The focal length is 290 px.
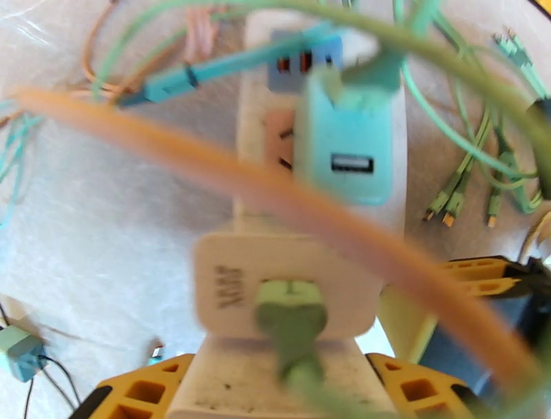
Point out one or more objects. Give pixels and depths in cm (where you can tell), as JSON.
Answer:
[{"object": "orange cable", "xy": [276, 200]}, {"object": "white plug", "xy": [234, 258], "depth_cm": 6.9}]

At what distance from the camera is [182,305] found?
154mm

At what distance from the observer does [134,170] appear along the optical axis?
0.477 ft

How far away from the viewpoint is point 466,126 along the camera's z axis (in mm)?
150

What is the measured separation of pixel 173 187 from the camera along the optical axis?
0.147 metres

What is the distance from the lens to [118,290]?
15.1 centimetres

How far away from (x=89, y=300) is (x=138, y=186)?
0.084 metres

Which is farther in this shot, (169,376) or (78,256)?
(78,256)

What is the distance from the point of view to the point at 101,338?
154 millimetres

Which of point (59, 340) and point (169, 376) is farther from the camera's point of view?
point (59, 340)

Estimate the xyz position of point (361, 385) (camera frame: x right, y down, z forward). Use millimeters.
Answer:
(21, 41, 61)

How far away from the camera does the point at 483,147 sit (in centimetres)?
15.2

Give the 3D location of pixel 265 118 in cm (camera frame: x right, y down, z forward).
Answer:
(-0.5, -4.2, 11.5)

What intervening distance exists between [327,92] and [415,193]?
0.107 metres

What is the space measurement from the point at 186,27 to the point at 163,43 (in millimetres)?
17

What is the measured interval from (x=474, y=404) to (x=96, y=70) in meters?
0.239

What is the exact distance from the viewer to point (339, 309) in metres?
0.072
